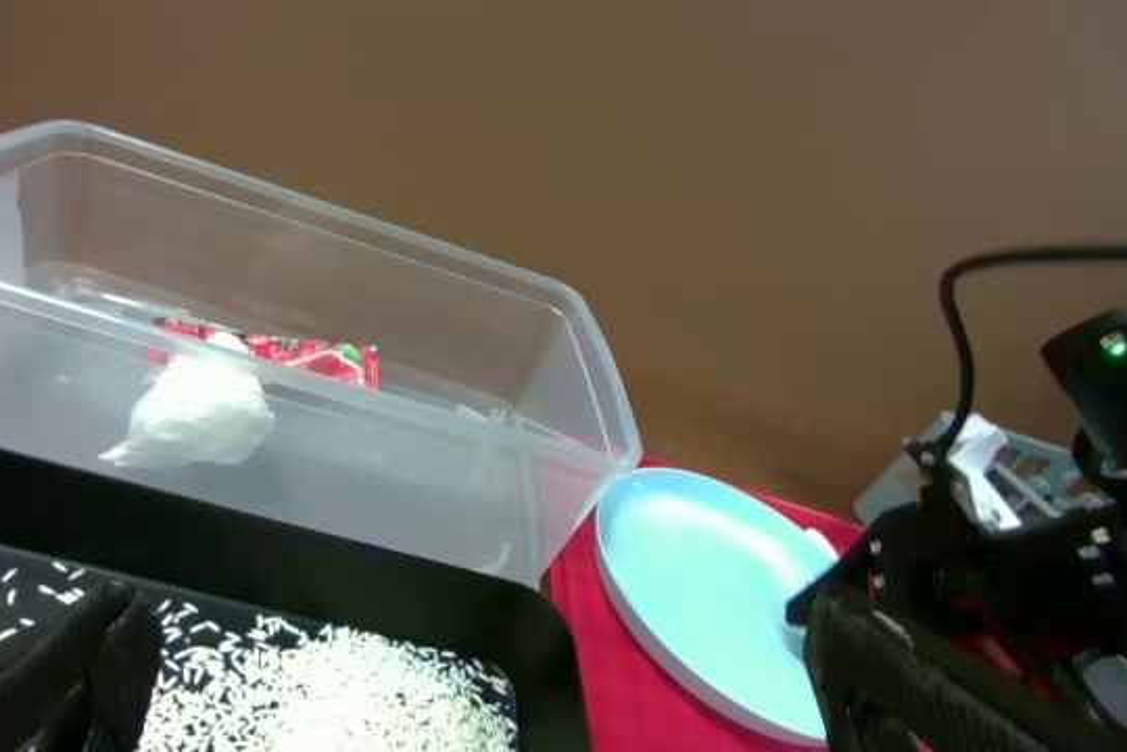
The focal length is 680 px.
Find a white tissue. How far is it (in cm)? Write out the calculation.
Location: (201, 418)
Edges: (144, 395), (241, 461)
Apparent span = √((241 − 144)² + (461 − 395)²) = 117 px
Actual span ≈ 4.3 cm
Depth = focal length × actual span ÷ apparent span = 680 × 4.3 ÷ 117 = 25.0 cm
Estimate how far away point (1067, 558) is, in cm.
27.2
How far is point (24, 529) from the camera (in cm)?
25.6
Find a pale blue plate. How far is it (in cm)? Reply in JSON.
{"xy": [706, 560], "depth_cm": 40.6}
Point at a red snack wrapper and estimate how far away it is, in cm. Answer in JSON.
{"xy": [345, 362], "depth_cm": 41.8}
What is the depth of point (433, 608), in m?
0.283
